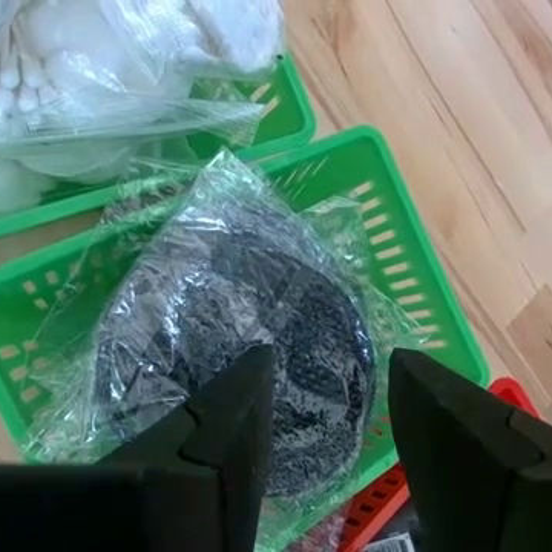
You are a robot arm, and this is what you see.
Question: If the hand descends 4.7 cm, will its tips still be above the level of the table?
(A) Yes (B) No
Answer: (A)

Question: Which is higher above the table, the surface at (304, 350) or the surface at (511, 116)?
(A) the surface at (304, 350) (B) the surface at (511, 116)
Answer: (A)

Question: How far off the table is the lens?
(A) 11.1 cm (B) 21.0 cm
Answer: (B)

